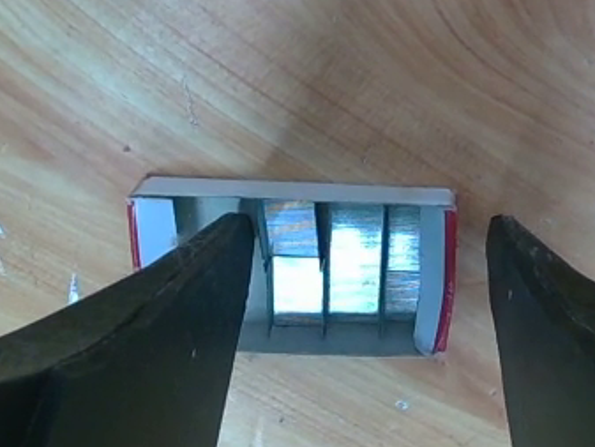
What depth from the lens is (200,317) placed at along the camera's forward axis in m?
0.12

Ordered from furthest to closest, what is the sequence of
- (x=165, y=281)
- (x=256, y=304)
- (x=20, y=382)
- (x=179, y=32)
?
(x=256, y=304)
(x=179, y=32)
(x=165, y=281)
(x=20, y=382)

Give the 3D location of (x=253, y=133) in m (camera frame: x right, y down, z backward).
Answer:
(-0.009, -0.019, -0.147)

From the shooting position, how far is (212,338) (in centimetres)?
12.4

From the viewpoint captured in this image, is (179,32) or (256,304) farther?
(256,304)

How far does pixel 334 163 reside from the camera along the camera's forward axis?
0.15 metres

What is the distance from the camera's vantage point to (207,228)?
140mm

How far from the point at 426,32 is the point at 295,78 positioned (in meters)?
0.03

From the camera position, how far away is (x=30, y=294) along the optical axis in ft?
0.57

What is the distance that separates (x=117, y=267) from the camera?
0.17m

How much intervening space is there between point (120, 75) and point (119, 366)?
7.7cm

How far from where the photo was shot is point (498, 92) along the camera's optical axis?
0.443 feet

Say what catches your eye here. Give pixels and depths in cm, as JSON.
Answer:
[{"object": "small open white-and-red tray", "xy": [292, 196], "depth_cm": 14.9}]

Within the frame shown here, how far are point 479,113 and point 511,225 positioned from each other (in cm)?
2.4

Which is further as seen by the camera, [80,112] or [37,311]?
[37,311]

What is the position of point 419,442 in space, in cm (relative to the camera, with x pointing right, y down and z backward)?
(3.2, 5.6, -18.1)

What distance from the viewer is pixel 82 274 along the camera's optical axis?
169 mm
